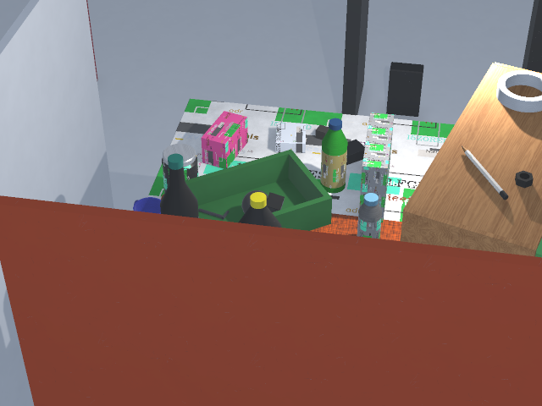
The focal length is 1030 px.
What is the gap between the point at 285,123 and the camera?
2566mm

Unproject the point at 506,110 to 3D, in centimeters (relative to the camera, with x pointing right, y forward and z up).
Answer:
(42.0, 183.9, 16.5)

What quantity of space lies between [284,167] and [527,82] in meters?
0.689

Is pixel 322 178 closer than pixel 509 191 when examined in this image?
No

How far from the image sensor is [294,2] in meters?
4.613

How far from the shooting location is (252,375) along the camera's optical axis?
65.59 inches

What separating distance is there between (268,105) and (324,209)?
1763 millimetres

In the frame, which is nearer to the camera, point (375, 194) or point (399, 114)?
point (375, 194)

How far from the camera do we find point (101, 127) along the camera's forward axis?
9.240 ft

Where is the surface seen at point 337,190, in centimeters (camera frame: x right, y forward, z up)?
(15.4, 239.8, 2.9)

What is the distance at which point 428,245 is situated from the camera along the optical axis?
1449 millimetres

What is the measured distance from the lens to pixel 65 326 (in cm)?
167.3

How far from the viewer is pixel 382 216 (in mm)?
2305

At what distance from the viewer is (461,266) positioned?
1.440 metres

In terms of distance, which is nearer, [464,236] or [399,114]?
[464,236]

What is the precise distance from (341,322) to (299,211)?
0.711m

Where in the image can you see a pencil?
[485,173]

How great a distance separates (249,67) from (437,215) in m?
2.670
